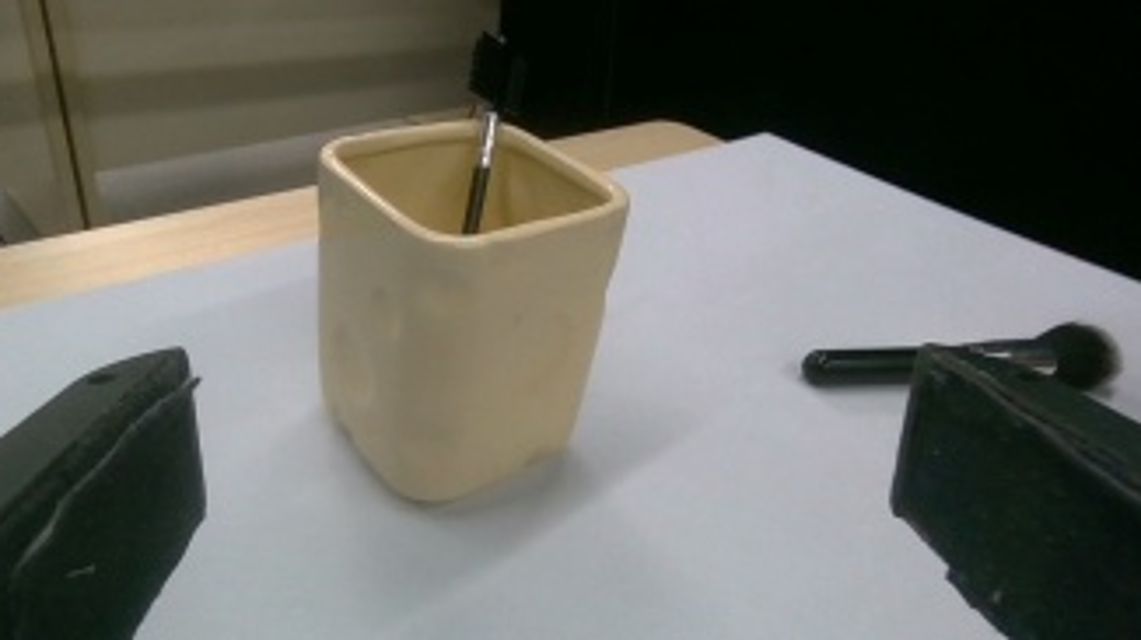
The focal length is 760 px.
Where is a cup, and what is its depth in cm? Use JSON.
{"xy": [460, 316], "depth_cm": 21.6}
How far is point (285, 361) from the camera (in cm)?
32.6
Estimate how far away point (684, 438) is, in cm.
31.3
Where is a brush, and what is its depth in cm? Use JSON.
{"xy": [1069, 354], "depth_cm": 36.5}
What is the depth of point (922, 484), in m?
0.089
